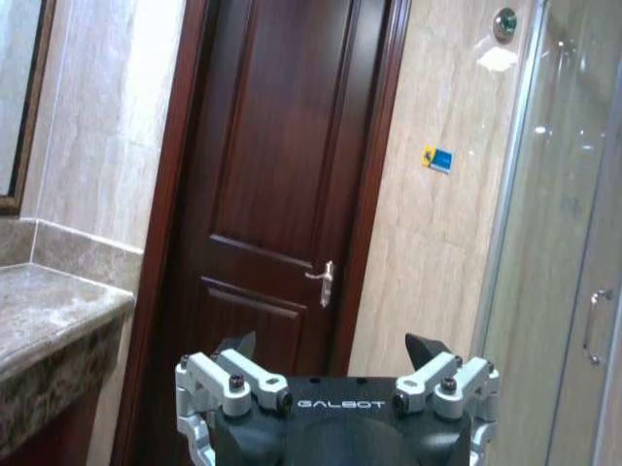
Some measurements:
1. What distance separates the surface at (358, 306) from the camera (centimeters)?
116.7
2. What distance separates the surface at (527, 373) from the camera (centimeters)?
99.5
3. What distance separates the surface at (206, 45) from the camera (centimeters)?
116.6
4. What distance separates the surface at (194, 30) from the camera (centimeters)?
111.5
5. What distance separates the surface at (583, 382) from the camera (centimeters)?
83.7
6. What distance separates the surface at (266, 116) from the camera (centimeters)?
125.0
